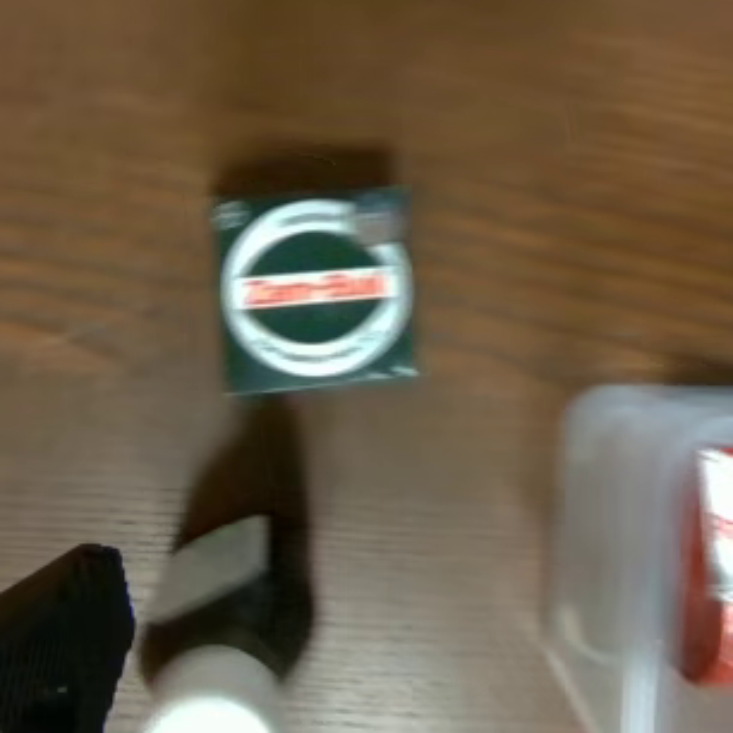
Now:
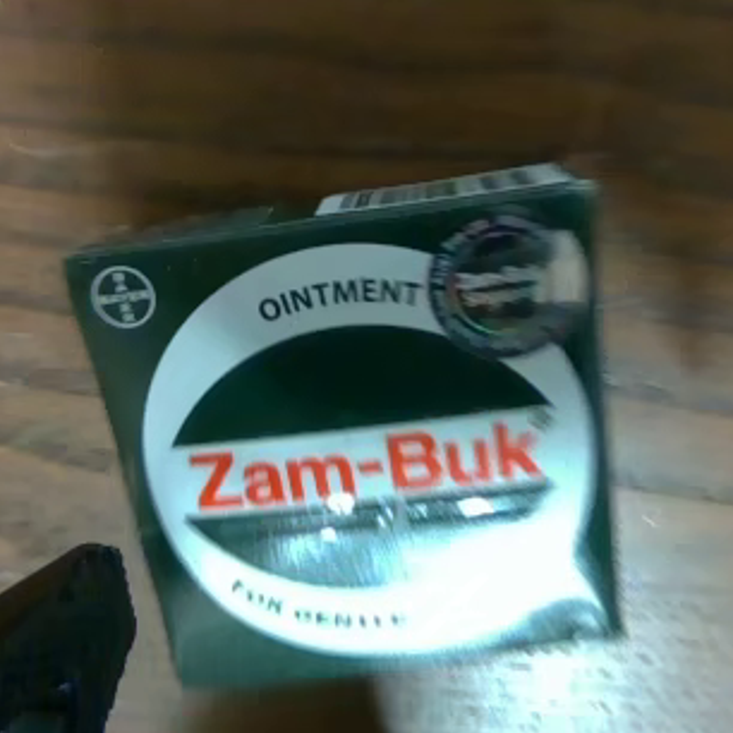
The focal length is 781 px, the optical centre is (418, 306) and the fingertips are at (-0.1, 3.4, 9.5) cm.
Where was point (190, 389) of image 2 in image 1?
[247, 253]
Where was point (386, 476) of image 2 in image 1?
[324, 292]
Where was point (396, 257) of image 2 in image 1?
[334, 206]
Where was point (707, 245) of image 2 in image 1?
[450, 231]
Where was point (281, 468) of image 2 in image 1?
[282, 287]
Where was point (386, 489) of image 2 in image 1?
[324, 297]
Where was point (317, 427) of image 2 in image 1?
[297, 270]
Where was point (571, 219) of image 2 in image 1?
[400, 198]
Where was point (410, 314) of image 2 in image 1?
[338, 227]
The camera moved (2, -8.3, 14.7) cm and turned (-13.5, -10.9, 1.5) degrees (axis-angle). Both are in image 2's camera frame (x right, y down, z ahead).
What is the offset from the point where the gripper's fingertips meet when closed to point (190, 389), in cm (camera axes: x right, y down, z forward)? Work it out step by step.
Match in image 1: (247, 253)
Lens distortion: small
With the camera's turn undone = (247, 253) rotated by (13.5, 10.9, -1.5) degrees = (391, 67)
Parallax in y = 67 − 389 = -322 px
Pixels from centre = 67 − 306 = -239 px
Depth = (focal length × move down − pixels from centre × move ahead) / parallax = (781 × (-8.3) − (-239) × 14.7) / (-322) = (-6482.3 − (-3513.3)) / (-322) = -2969 / (-322) = 9.2 cm
Right of the camera = (x − centre x) × depth / focal length = (190 − 418) × 9.2 / 781 = -2.7 cm
Down from the camera = (y − centre y) × depth / focal length = (389 − 306) × 9.2 / 781 = 1.0 cm
Offset = (right, down, depth) − fingertips = (-2.7, 1.0, 9.2) − (-0.1, 3.4, 9.5) = (-2.6, -2.4, -0.3) cm
Between the fingers? no
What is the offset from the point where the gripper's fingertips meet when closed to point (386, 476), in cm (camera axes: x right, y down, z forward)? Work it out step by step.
Match in image 1: (324, 292)
Lens distortion: small
With the camera's turn undone = (324, 292) rotated by (13.5, 10.9, -1.5) degrees = (470, 104)
Parallax in y = 104 − 476 = -372 px
Pixels from centre = 104 − 306 = -202 px
Depth = (focal length × move down − pixels from centre × move ahead) / parallax = (781 × (-8.3) − (-202) × 14.7) / (-372) = (-6482.3 − (-2969.4)) / (-372) = -3512.9 / (-372) = 9.4 cm
Right of the camera = (x − centre x) × depth / focal length = (386 − 418) × 9.4 / 781 = -0.4 cm
Down from the camera = (y − centre y) × depth / focal length = (476 − 306) × 9.4 / 781 = 2.0 cm
Offset = (right, down, depth) − fingertips = (-0.4, 2.0, 9.4) − (-0.1, 3.4, 9.5) = (-0.3, -1.4, -0.1) cm
Between the fingers? maybe
